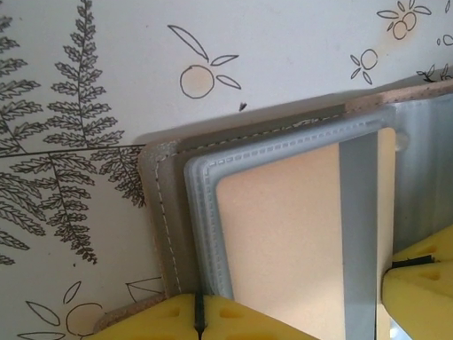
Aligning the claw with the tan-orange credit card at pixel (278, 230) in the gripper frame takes 21 mm right and 22 mm up.
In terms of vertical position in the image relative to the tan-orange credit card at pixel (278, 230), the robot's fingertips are further down.
